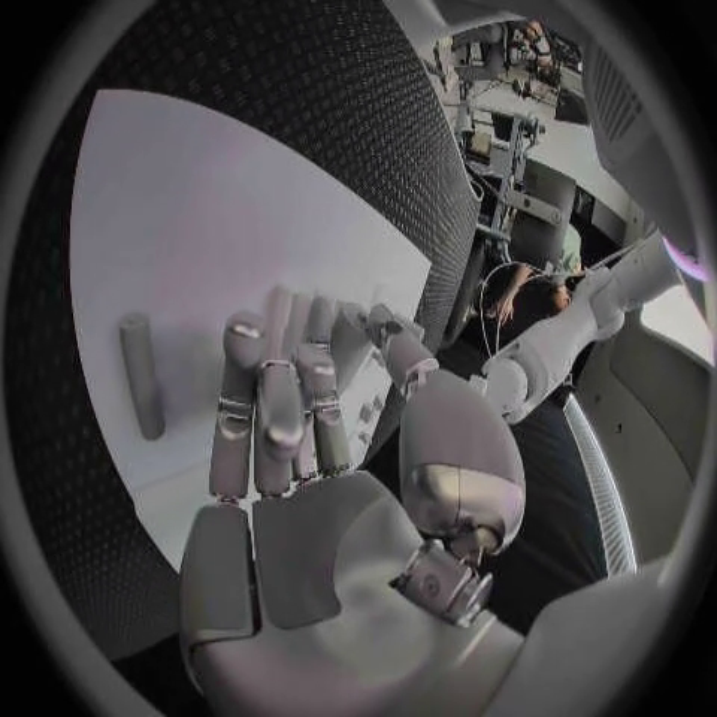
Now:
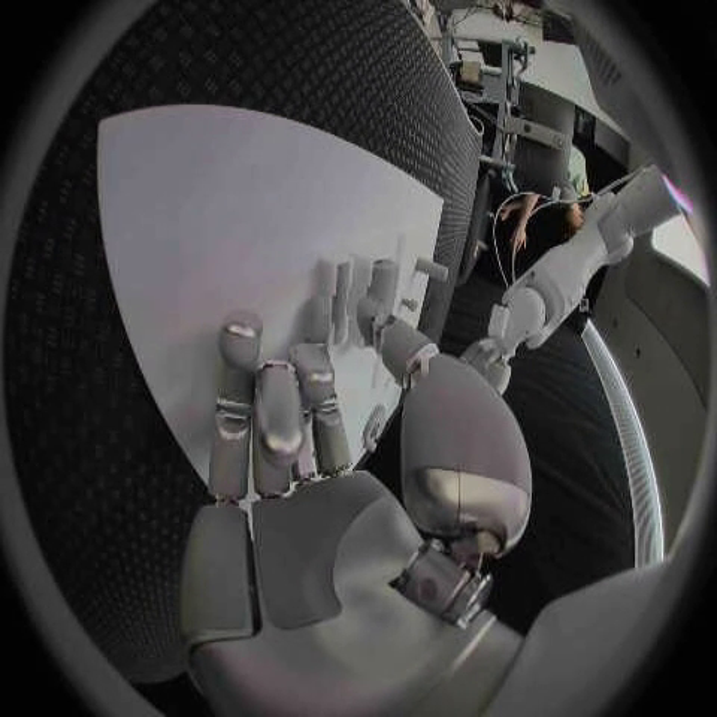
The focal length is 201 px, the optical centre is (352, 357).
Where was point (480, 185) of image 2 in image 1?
[474, 253]
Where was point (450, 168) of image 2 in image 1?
[444, 226]
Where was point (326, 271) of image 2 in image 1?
[278, 309]
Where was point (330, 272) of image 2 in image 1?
[283, 312]
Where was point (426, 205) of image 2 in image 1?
[413, 262]
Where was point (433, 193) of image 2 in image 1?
[422, 252]
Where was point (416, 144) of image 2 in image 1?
[411, 196]
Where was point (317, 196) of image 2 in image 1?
[275, 223]
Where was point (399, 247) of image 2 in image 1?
[375, 298]
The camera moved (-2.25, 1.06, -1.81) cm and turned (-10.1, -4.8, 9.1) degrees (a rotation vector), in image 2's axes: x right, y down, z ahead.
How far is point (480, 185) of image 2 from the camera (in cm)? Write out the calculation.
Match in image 1: (474, 253)
Lens distortion: too large to triangulate
Depth ≈ 93.9 cm
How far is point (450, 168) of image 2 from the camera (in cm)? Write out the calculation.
Match in image 1: (444, 226)
Lens distortion: too large to triangulate
Depth ≈ 25.9 cm
